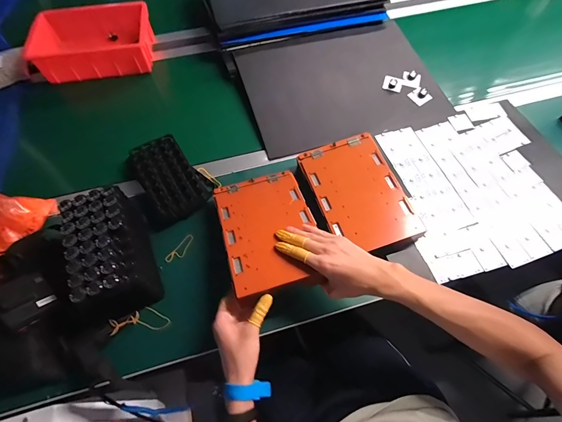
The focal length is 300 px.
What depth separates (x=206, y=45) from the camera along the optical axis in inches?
33.88

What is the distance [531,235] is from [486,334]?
28.8 centimetres

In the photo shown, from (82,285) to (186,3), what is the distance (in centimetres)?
90.3

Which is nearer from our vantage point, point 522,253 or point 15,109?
point 522,253

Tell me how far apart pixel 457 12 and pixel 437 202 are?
2.778ft

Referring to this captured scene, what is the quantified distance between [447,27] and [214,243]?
1186mm

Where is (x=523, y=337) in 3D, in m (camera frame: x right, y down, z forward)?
(0.310, 0.162, 0.387)

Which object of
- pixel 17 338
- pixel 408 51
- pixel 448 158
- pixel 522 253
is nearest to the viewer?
pixel 17 338

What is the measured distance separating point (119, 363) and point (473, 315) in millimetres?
527

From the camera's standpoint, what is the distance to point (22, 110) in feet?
2.598

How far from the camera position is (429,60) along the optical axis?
1325 millimetres

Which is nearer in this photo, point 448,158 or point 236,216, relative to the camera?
point 236,216

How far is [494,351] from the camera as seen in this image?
1.338ft

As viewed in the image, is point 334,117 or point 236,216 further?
point 334,117

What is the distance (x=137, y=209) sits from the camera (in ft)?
2.051

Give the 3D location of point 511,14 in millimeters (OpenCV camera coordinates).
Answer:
(748, -637, 980)

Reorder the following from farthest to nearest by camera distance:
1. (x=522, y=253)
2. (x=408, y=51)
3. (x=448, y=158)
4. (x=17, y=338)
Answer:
(x=408, y=51), (x=448, y=158), (x=522, y=253), (x=17, y=338)

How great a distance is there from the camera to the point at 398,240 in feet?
1.801

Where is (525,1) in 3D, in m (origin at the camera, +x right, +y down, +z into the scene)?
(0.745, -0.637, 0.922)

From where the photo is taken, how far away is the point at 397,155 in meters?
0.674

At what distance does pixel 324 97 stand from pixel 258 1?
37.8cm

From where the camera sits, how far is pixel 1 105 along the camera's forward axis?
2.543ft

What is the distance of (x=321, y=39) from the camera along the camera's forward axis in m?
0.847
